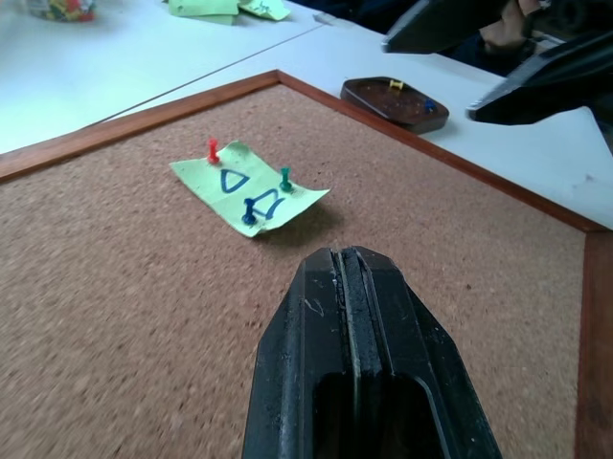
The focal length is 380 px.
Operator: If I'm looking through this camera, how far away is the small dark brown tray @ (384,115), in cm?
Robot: It's about 32.0 cm away.
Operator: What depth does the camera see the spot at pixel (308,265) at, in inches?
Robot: About 3.2 in.
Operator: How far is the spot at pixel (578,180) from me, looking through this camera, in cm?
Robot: Maybe 33.1 cm.
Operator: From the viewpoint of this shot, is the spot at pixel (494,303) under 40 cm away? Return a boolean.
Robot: True
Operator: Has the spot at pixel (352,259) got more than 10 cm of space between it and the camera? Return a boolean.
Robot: False
